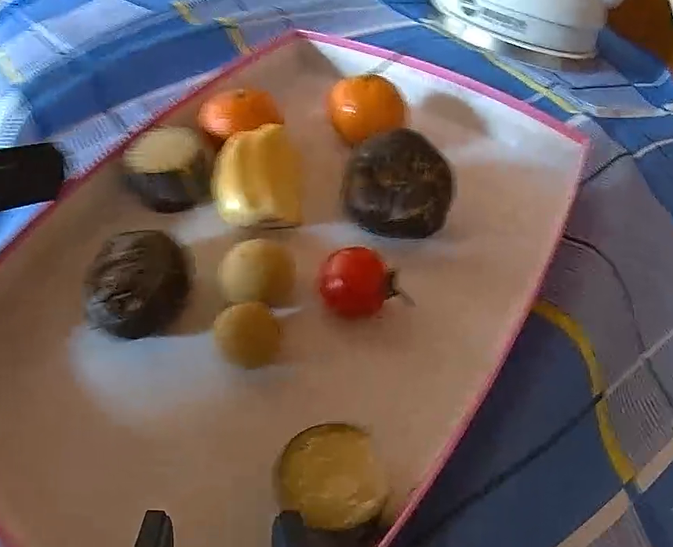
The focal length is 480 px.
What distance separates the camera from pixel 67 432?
15.0 centimetres

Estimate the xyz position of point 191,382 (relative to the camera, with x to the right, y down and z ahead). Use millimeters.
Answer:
(-52, 39, 165)

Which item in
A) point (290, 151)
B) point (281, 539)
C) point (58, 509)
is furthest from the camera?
point (290, 151)

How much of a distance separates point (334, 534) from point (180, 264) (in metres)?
0.110

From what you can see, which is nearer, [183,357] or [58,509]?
[58,509]

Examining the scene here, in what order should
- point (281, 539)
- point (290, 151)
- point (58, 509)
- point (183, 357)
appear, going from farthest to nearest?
point (290, 151) → point (183, 357) → point (58, 509) → point (281, 539)

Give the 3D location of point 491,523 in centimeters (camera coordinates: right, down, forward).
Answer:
(5.4, 7.5, 13.5)

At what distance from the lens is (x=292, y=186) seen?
0.690 feet

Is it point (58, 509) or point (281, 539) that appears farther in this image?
point (58, 509)

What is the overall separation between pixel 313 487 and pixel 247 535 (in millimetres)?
30

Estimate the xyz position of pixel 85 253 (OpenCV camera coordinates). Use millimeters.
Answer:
(-114, -13, 203)

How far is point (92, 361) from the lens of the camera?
0.554 ft

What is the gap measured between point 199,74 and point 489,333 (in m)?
0.256

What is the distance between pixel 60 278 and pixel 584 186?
27.4 centimetres

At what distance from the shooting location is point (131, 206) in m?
0.221

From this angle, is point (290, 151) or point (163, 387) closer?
point (163, 387)

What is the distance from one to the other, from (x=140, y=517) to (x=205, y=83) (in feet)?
0.711

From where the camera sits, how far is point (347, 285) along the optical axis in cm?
16.9

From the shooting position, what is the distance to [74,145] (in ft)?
0.855

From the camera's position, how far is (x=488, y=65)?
329mm

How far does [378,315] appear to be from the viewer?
18.6 cm

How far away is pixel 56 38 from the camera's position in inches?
15.81

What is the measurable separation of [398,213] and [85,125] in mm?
213
